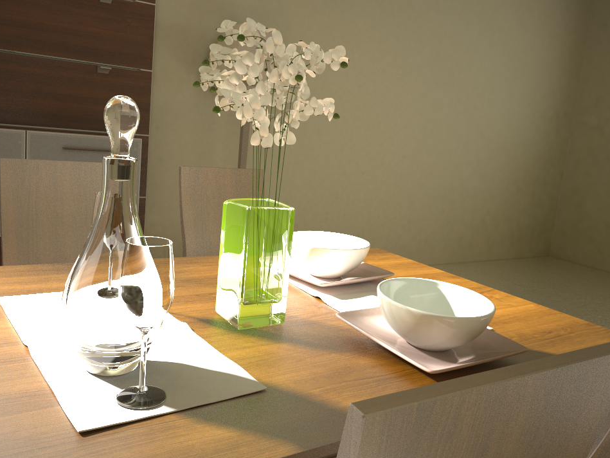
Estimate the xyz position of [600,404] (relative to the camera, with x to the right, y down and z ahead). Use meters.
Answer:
(0.30, 0.18, 0.58)

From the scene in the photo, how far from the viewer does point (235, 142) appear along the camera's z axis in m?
4.10

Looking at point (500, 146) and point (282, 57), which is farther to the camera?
point (500, 146)

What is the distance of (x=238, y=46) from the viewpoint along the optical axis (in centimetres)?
344

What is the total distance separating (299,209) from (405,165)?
116 cm

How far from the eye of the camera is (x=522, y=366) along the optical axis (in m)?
0.50

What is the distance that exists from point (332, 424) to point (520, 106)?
18.4 ft

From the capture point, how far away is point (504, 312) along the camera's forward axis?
1.45 meters

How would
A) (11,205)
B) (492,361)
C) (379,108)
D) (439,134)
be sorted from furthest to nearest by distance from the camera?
1. (439,134)
2. (379,108)
3. (11,205)
4. (492,361)

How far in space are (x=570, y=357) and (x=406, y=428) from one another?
0.21 m

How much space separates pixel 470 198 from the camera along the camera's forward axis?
18.5 ft

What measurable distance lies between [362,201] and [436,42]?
1544mm

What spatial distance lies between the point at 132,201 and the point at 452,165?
4.85 meters

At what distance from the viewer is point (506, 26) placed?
541 cm

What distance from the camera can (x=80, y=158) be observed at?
317cm

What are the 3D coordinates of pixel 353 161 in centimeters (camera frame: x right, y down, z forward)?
(40, -56, 472)

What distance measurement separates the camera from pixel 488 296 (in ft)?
5.18

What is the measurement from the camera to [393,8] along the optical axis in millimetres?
4633

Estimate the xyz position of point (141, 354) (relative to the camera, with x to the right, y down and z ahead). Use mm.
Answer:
(-233, 178, 813)

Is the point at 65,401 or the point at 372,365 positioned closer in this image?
the point at 65,401

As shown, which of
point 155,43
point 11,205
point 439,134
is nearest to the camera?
point 11,205

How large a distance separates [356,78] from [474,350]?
3733 mm

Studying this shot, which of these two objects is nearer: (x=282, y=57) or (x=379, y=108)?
(x=282, y=57)
